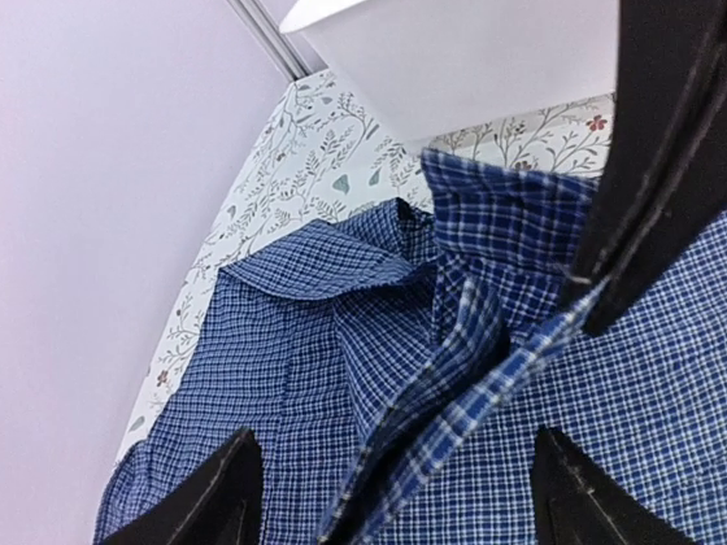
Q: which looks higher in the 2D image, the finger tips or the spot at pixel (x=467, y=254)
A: the spot at pixel (x=467, y=254)
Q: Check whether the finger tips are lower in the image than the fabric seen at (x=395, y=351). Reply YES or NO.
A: YES
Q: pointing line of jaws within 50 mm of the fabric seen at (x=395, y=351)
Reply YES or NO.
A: NO
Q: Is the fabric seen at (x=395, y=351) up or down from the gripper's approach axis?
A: down
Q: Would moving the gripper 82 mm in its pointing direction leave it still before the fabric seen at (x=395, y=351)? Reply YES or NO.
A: YES
